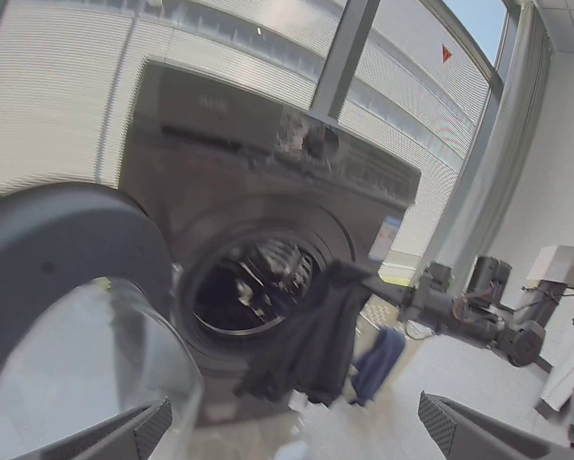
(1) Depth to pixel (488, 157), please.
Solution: 67 in
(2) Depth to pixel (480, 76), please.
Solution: 64 in
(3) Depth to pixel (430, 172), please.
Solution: 69 in
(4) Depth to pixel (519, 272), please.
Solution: 70 in
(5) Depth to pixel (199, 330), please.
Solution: 19 in
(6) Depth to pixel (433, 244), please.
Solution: 81 in
